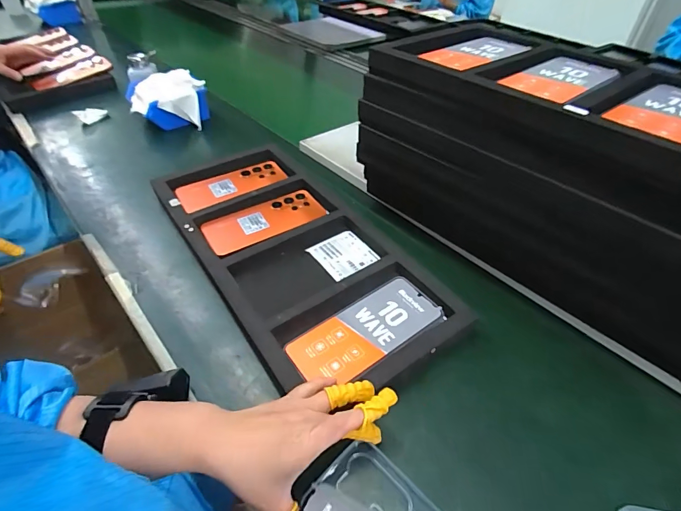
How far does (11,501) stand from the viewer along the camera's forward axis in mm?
202

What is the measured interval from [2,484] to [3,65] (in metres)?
1.042

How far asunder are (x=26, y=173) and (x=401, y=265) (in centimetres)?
101.3

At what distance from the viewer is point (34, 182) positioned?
3.207 ft

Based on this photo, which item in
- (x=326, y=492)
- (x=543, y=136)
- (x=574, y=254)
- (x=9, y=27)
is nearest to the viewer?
(x=326, y=492)

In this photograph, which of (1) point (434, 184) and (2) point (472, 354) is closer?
(2) point (472, 354)

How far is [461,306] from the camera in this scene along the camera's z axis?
432mm

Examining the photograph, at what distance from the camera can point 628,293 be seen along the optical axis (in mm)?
365

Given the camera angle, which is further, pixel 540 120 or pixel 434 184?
pixel 434 184

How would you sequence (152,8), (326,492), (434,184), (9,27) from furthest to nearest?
(152,8) → (9,27) → (434,184) → (326,492)

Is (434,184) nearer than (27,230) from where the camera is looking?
Yes

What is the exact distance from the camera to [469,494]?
0.334m

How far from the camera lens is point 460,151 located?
0.426 metres

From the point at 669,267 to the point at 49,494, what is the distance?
0.471m

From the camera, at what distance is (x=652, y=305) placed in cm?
35.1

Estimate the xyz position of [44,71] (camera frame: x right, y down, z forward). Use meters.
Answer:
(-0.702, -0.438, 0.950)

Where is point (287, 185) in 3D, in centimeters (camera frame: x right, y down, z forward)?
(-8.2, -11.2, 62.2)

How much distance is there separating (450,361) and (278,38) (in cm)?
128.6

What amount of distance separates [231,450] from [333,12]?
160.1cm

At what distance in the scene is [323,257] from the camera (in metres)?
0.524

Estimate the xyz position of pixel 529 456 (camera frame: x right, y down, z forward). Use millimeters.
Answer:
(178, 188, 356)

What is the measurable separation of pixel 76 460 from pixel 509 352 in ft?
1.312

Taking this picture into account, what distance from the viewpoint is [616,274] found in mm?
366
